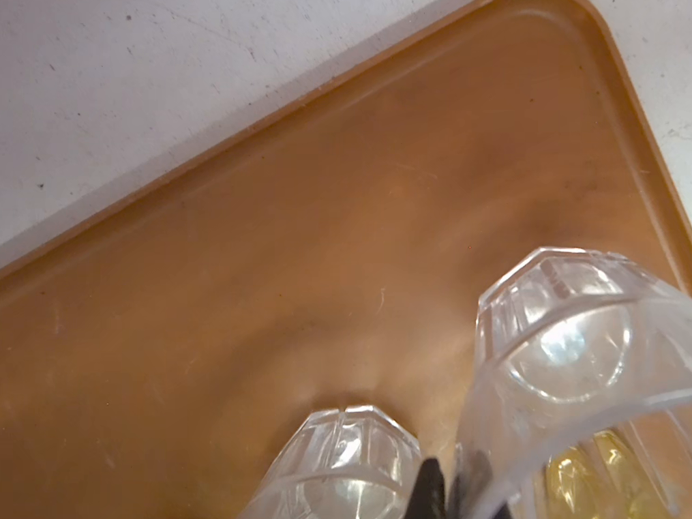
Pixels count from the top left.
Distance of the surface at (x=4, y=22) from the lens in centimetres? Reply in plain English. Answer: Close to 20 cm.
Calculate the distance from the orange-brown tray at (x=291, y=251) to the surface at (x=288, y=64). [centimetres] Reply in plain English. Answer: Close to 7 cm.
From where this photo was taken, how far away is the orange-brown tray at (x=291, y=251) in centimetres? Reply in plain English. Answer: That's 20 cm.
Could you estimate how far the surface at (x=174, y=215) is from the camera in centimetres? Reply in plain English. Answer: Looks like 20 cm.
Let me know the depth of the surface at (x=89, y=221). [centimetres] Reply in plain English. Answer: 20 cm or so.
